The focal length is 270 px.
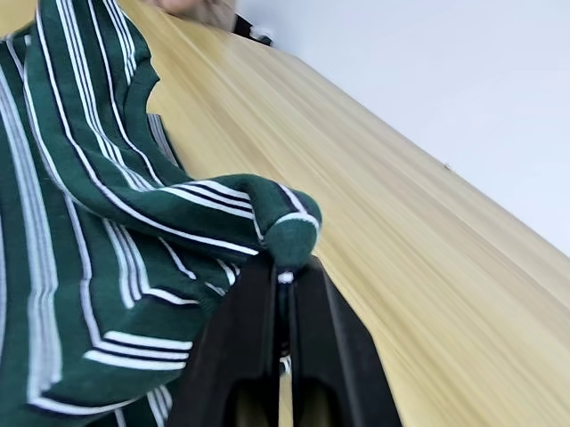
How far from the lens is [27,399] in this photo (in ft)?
0.358

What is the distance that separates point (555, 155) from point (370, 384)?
698 mm

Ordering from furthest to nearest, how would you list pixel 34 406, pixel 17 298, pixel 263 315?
pixel 17 298 → pixel 34 406 → pixel 263 315

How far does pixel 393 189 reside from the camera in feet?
1.464

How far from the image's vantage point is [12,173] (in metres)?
0.170

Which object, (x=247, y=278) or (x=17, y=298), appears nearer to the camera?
(x=247, y=278)

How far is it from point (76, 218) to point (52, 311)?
0.190ft

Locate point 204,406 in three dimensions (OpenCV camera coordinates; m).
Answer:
(-0.015, 0.033, 0.050)

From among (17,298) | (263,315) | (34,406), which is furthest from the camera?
(17,298)

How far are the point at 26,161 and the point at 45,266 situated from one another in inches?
3.06

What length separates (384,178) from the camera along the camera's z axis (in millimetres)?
462

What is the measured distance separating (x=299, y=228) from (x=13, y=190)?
0.194m

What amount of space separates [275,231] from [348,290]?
0.180 m

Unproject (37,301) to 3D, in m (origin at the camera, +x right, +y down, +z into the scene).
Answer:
(-0.130, 0.037, 0.140)

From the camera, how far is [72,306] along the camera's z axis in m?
0.141

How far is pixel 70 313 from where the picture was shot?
13.8 centimetres

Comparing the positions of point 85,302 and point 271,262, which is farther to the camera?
point 85,302

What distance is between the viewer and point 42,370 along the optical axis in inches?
4.68

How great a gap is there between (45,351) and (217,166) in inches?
8.58

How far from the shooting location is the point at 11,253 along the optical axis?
0.150 m

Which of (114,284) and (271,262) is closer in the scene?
(271,262)

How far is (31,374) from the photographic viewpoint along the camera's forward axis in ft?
0.383

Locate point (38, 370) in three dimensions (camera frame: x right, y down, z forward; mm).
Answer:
(-110, 63, 118)
